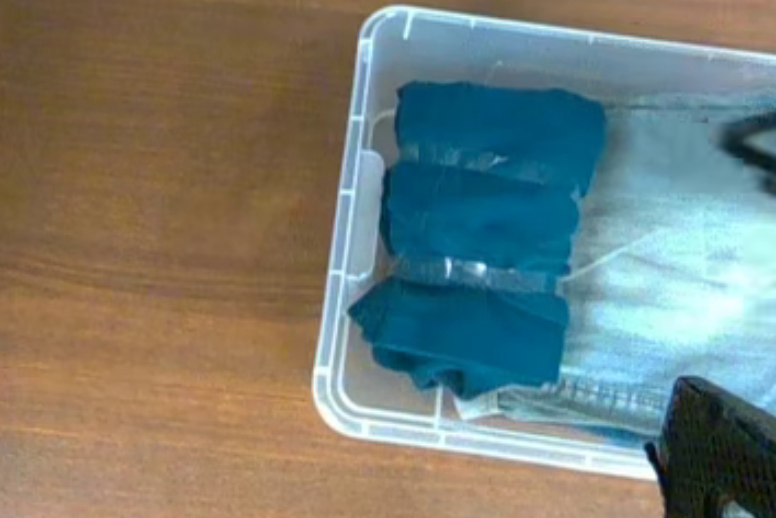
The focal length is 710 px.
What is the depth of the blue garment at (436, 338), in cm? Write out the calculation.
True size ≈ 12.3 cm
Opposite edges: (362, 330), (560, 353)
Apparent size = sqrt((560 - 362)^2 + (353 - 330)^2) = 199 px
Distance from the camera = focal length * true size / apparent size = 710 * 12.3 / 199 = 43.9 cm
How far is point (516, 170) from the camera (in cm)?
45.1
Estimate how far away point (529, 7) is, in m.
0.646
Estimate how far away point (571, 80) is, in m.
0.516
